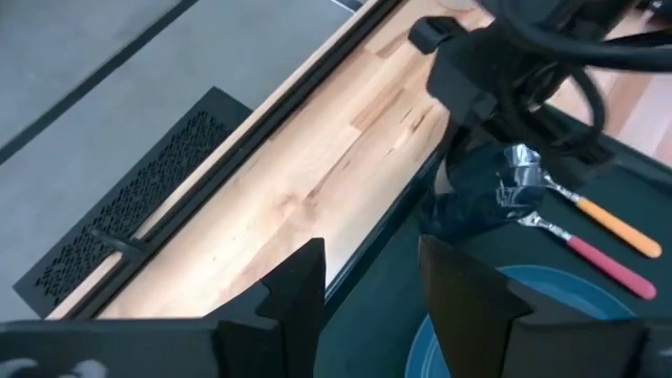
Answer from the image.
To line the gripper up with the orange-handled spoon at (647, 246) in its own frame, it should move 32.9 cm right and 12.7 cm down.
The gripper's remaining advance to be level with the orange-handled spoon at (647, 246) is 23.4 cm.
